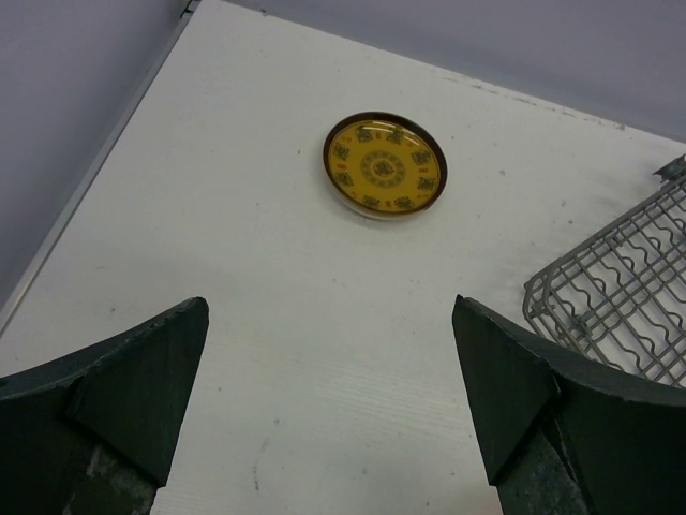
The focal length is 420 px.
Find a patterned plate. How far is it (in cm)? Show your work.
Position in the image: (387, 168)
Endpoints: (325, 165), (446, 165)
Size in the image = 446 - 325 = 121 px
Actual size ≈ 14.9 cm
Depth = focal length · actual size / size in the image = 420 · 14.9 / 121 = 51.7 cm
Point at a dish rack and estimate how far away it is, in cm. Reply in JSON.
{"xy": [608, 300], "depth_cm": 48.8}
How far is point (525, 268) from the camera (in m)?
0.498
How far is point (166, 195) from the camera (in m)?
0.461
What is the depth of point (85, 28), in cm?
44.0
